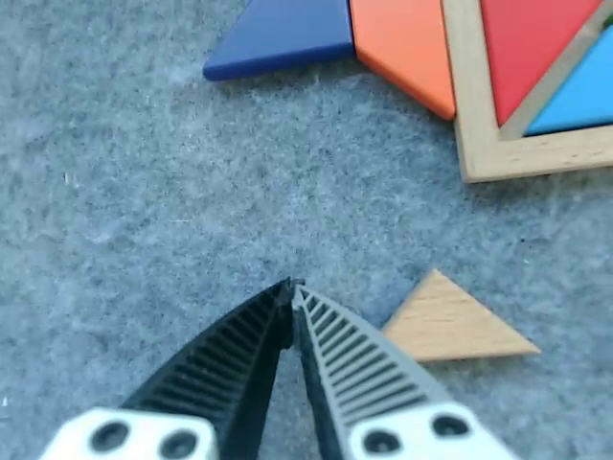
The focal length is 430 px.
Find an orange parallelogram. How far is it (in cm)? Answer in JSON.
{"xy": [398, 34], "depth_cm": 12.0}
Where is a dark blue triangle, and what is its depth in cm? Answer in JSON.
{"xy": [278, 34], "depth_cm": 12.6}
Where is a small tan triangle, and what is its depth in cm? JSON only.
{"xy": [439, 325], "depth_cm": 11.5}
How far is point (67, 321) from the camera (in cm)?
13.8
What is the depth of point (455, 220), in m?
0.122
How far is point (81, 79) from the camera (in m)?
0.142
